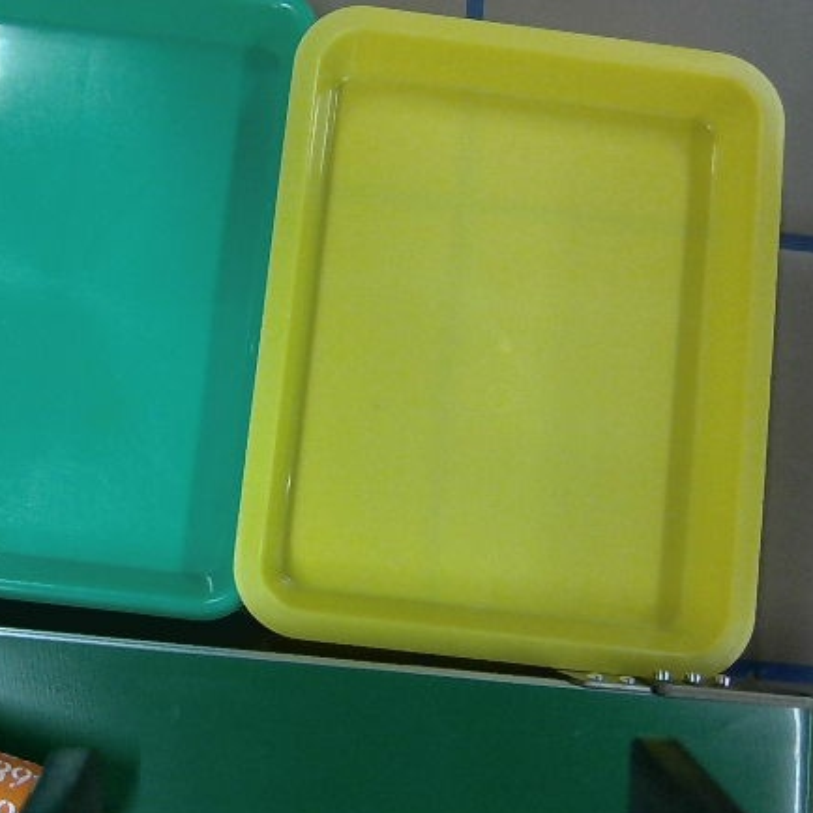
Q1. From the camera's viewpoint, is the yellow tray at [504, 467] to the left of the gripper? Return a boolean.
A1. false

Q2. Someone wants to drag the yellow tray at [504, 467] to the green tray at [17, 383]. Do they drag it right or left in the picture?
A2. left

